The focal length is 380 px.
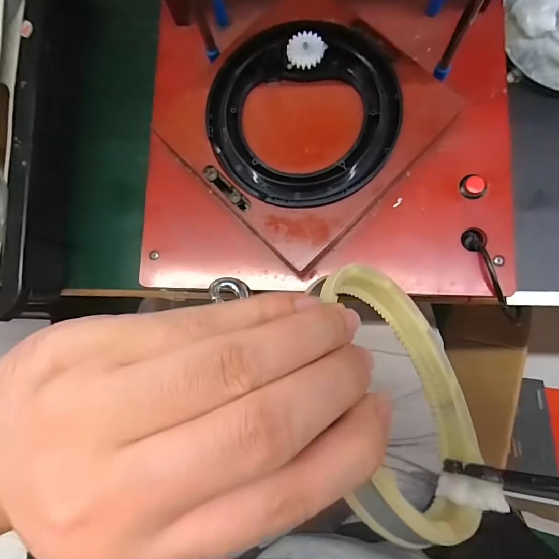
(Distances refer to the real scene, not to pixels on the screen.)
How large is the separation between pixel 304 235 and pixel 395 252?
0.07m

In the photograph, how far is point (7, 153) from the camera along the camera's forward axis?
29.7cm

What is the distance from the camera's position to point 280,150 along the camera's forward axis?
0.870 feet

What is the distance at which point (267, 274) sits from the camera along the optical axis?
287 mm

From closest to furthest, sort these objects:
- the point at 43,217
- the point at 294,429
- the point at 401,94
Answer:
the point at 294,429 → the point at 401,94 → the point at 43,217

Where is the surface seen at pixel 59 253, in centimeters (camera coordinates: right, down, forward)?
(-20.0, -2.3, 34.3)

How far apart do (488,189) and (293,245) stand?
15.2 centimetres

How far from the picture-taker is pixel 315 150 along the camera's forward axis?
0.860 ft

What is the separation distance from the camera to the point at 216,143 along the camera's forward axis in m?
0.27

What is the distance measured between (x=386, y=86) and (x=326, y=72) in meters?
0.04

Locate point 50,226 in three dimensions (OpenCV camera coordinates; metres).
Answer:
(-0.204, -0.047, 0.336)

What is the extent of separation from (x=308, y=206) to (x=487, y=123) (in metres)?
0.15

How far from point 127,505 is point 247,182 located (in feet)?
0.71

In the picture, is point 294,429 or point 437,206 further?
point 437,206

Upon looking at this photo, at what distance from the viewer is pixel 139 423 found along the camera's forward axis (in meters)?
0.10

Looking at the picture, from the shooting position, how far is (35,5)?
0.30 m

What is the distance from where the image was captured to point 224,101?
269 millimetres

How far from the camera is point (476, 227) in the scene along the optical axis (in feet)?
0.91

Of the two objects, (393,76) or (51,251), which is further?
(51,251)

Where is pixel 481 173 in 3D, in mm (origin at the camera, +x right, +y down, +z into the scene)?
(150, -79, 279)

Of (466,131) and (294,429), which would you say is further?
(466,131)

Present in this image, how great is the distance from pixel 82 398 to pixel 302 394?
0.06m

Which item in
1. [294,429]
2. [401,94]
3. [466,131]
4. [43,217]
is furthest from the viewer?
[43,217]
